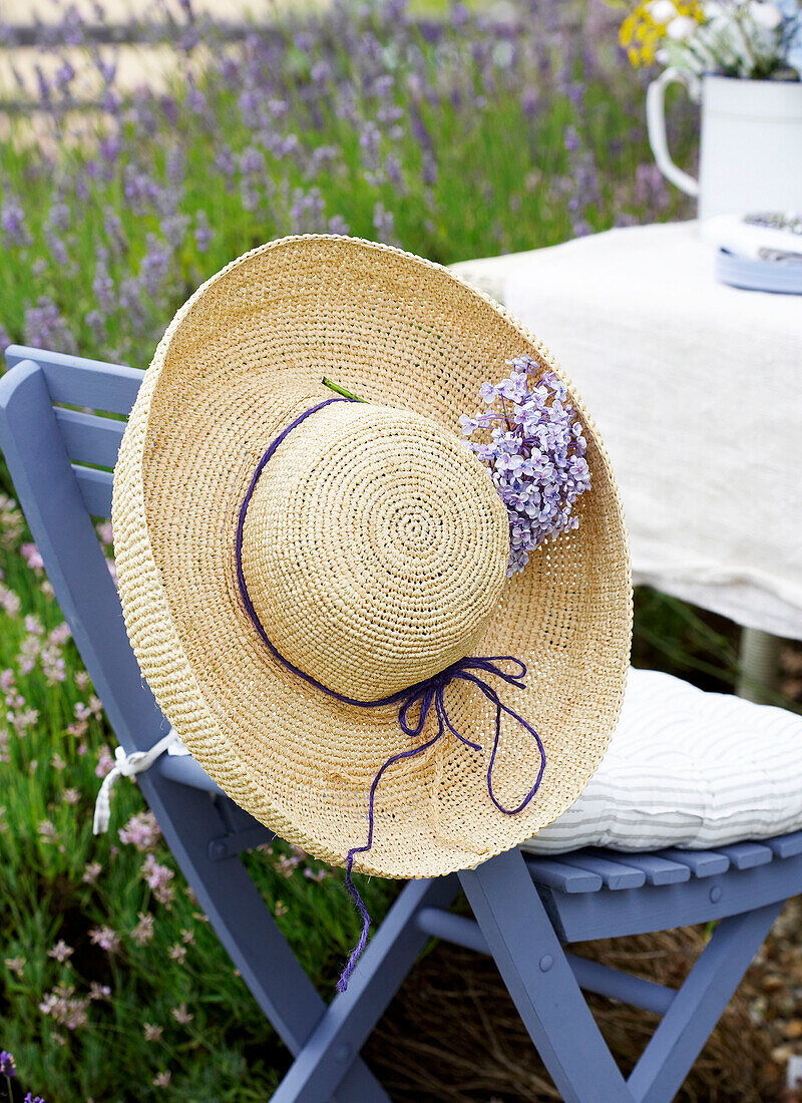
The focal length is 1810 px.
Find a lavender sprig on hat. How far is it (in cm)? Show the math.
Location: (530, 453)
Endpoints: (519, 356), (524, 566)
Apparent span = √((524 − 519)² + (566 − 356)²) = 210 px
Real span ≈ 13.3 cm
Depth = focal length × real span / apparent span = 1810 × 13.3 / 210 = 114.6 cm
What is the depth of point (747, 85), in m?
1.750
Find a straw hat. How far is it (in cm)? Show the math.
Location: (360, 566)
Endpoints: (245, 257), (474, 861)
Apparent span = √((474 − 245)² + (861 − 257)²) = 646 px
Real span ≈ 39.5 cm
Depth = focal length × real span / apparent span = 1810 × 39.5 / 646 = 110.7 cm
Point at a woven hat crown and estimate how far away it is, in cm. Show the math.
Location: (374, 549)
Endpoints: (367, 404), (378, 697)
Apparent span = √((378 − 367)² + (697 − 404)²) = 293 px
Real span ≈ 17.6 cm
Depth = focal length × real span / apparent span = 1810 × 17.6 / 293 = 108.7 cm
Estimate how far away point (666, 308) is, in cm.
165.2
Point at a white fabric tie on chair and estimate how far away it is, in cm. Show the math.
Location: (125, 771)
Endpoints: (91, 831), (170, 728)
Apparent span = √((170 − 91)² + (831 − 728)²) = 130 px
Real span ≈ 9.5 cm
Depth = focal length × real span / apparent span = 1810 × 9.5 / 130 = 132.3 cm
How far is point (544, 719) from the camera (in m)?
1.187
